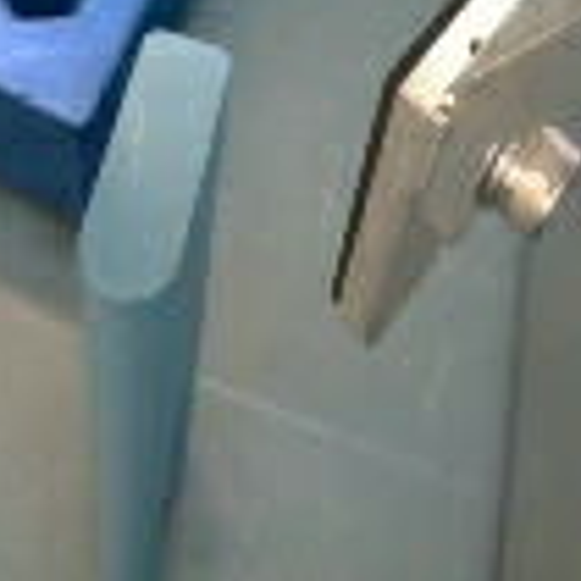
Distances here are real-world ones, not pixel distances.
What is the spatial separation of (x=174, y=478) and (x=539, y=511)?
0.120 m

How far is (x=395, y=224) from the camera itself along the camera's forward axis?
131mm

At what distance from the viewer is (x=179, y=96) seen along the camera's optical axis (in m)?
0.178

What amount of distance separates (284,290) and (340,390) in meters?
0.037

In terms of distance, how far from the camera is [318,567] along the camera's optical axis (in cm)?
30.1

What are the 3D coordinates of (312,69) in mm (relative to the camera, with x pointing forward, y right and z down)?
(393, 9, -75)

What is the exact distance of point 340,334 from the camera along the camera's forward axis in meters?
0.339

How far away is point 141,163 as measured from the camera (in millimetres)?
170

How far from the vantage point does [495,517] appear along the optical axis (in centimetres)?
32.0

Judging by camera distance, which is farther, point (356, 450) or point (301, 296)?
point (301, 296)

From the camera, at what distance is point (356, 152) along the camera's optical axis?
37.7cm

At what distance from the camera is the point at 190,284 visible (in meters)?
0.190

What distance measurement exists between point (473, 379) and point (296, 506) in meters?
0.079

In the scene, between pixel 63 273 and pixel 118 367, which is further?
pixel 63 273

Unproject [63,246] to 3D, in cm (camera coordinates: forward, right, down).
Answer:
(33.5, -9.0, -1.3)

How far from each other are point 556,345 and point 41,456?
0.186 meters

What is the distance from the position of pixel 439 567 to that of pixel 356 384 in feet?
0.183

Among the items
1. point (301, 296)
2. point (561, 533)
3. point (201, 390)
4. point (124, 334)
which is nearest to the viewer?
point (124, 334)

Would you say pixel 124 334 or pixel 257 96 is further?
pixel 257 96

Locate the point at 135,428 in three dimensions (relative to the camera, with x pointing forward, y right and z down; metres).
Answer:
(0.192, -0.035, 0.023)

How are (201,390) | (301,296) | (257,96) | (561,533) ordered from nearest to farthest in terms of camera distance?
(561,533) → (201,390) → (301,296) → (257,96)

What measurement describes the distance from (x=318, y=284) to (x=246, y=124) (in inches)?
2.59

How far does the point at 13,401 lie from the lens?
305 mm
